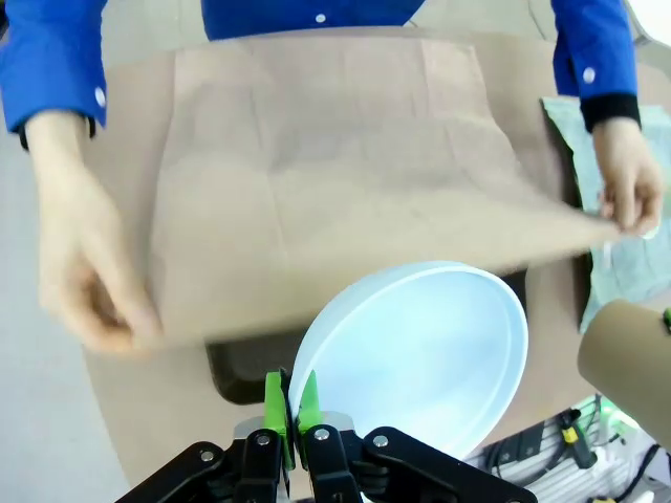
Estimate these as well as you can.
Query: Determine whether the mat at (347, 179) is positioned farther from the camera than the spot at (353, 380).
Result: yes
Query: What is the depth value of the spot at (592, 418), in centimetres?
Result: Depth: 66.6 cm.
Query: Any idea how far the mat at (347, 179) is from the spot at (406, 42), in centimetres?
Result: My estimate is 22.2 cm.
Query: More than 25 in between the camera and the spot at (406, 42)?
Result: no
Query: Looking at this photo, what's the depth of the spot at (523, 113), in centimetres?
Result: Looks like 47.3 cm.
